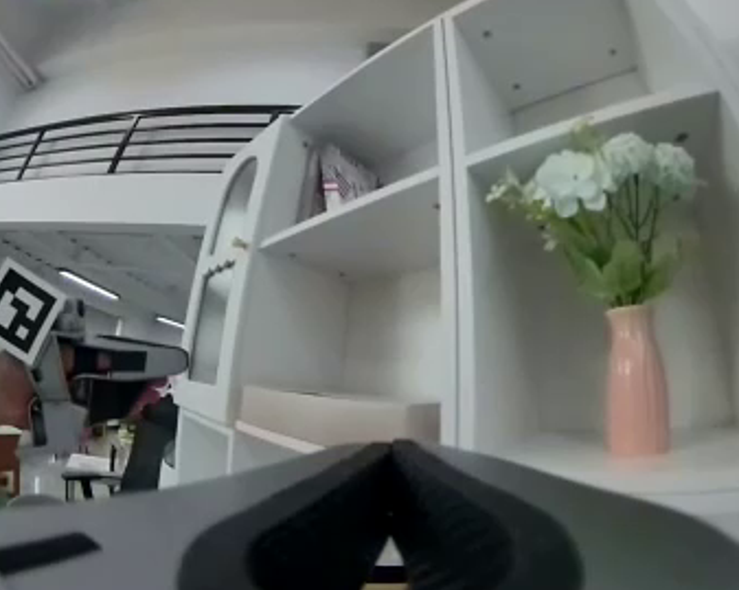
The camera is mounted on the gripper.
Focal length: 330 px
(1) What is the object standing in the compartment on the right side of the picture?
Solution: It is a pink vase holding pale flowers and green leaves.
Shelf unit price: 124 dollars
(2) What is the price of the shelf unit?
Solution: The shelf unit costs 124 dollars.
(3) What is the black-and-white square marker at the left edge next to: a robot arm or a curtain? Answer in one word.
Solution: Robot
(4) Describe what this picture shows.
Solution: A wrist or gripper camera looks up at white shelving with a vase of flowers, with a black railing and another robot arm in the background.
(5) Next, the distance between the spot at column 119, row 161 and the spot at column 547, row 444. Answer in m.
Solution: ~3.689 metres.
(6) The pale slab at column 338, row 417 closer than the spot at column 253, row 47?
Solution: Yes.
